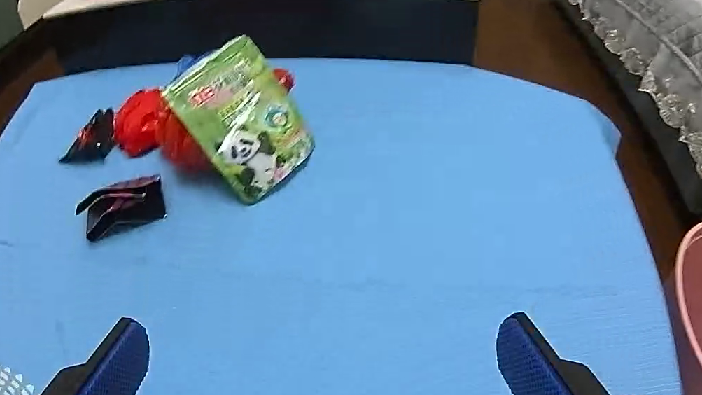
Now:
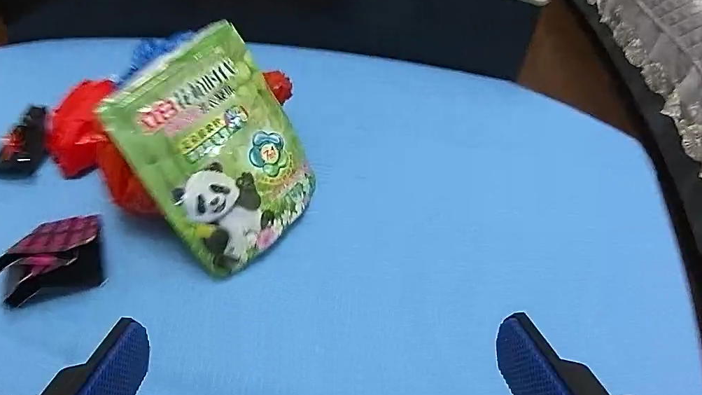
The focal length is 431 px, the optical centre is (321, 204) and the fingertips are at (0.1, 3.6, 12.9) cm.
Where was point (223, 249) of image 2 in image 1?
[251, 182]
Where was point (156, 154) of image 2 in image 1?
[202, 120]
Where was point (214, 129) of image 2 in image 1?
[241, 104]
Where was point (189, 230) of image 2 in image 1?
[226, 169]
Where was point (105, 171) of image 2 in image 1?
[163, 143]
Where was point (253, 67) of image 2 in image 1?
[264, 64]
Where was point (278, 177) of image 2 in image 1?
[287, 134]
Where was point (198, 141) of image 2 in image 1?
[230, 112]
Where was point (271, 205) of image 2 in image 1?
[282, 152]
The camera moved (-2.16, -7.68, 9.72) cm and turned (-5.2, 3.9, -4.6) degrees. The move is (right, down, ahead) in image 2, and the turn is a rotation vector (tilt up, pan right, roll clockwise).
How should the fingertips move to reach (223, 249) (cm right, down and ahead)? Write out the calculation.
In image 1: (251, 182)
Lens distortion: small
With the camera's turn undone = (251, 182) rotated by (5.2, -3.9, 4.6) degrees = (223, 135)
Parallax in y = 135 - 249 = -114 px
Pixels from centre = 135 - 204 = -69 px
Depth = (focal length × move down - pixels from centre × move ahead) / parallax = (431 × (-7.68) - (-69) × 9.72) / (-114) = (-3310.08 - (-670.68)) / (-114) = -2639.4 / (-114) = 23.2 cm
Right of the camera = (x - centre x) × depth / focal length = (223 - 321) × 23.2 / 431 = -5.3 cm
Down from the camera = (y - centre y) × depth / focal length = (249 - 204) × 23.2 / 431 = 2.4 cm
From the fingertips = (right, down, depth) - fingertips = (-5.3, 2.4, 23.2) - (0.1, 3.6, 12.9) = (-5.4, -1.2, 10.3) cm
Between the fingers? no
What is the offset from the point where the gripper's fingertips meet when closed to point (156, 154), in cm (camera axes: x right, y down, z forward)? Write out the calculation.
In image 1: (202, 120)
Lens distortion: small
With the camera's turn undone = (202, 120) rotated by (5.2, -3.9, 4.6) degrees = (176, 65)
Parallax in y = 65 - 154 = -89 px
Pixels from centre = 65 - 204 = -139 px
Depth = (focal length × move down - pixels from centre × move ahead) / parallax = (431 × (-7.68) - (-139) × 9.72) / (-89) = (-3310.08 - (-1351.08)) / (-89) = -1959 / (-89) = 22.0 cm
Right of the camera ≈ -8.9 cm
Down from the camera ≈ -2.7 cm
From the fingertips = (right, down, depth) - fingertips = (-8.9, -2.7, 22.0) - (0.1, 3.6, 12.9) = (-9.0, -6.3, 9.1) cm
Between the fingers? no
